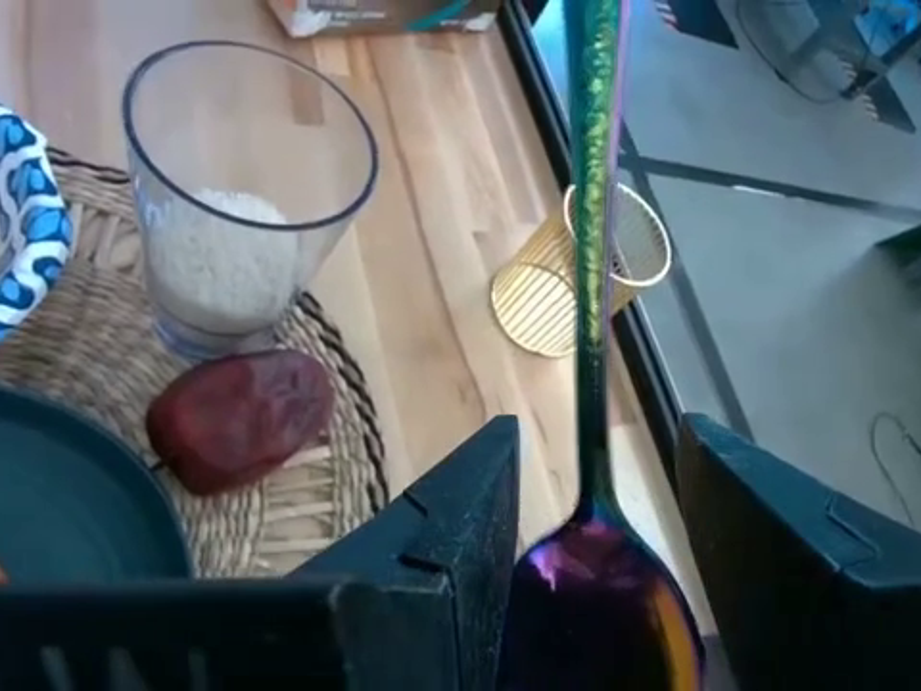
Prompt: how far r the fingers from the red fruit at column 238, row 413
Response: about 8.4 in

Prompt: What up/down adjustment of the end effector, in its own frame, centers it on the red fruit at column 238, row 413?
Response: down: 2.6 in

